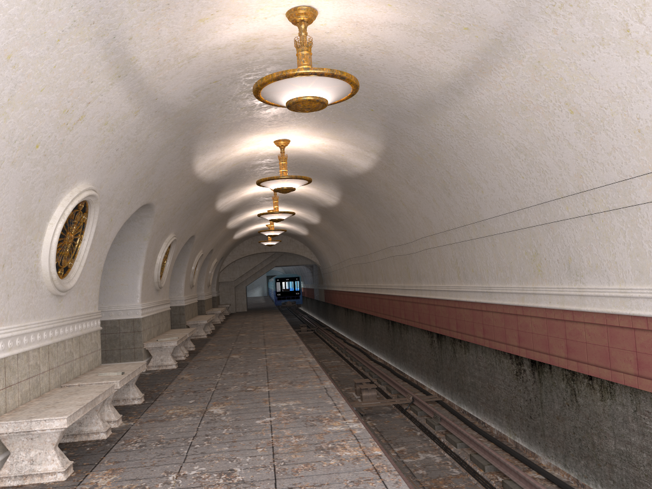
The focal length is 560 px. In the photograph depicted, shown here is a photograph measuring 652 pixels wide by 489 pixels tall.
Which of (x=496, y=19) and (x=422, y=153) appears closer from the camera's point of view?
(x=496, y=19)

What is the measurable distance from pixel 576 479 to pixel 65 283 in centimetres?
608

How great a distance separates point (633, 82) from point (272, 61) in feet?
12.4

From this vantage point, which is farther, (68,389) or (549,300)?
(549,300)

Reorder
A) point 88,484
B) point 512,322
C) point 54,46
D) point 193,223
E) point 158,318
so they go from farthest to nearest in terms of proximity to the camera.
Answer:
point 193,223
point 158,318
point 512,322
point 88,484
point 54,46

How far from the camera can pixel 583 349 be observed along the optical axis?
6051 millimetres

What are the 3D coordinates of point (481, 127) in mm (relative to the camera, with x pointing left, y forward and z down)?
(-1798, 6548, -1362)

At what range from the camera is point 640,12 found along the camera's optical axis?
3.80 meters

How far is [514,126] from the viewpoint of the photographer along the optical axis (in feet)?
19.7

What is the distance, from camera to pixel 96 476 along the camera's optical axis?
453cm

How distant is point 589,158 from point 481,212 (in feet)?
9.16

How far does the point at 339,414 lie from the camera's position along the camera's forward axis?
6.14m

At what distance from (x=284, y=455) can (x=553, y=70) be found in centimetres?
403

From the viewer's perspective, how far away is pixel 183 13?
4764 mm

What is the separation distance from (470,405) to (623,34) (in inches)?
281

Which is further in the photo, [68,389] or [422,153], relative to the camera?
[422,153]

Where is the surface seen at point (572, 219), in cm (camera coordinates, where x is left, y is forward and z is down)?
(-259, 593, -26)

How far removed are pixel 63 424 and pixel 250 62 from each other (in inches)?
163

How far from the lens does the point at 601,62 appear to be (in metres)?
4.40

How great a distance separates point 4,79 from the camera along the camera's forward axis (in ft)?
12.3

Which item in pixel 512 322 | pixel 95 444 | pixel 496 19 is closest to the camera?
pixel 496 19

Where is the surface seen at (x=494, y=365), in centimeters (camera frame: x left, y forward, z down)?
(-258, 866, 186)

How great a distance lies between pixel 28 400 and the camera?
17.1 ft
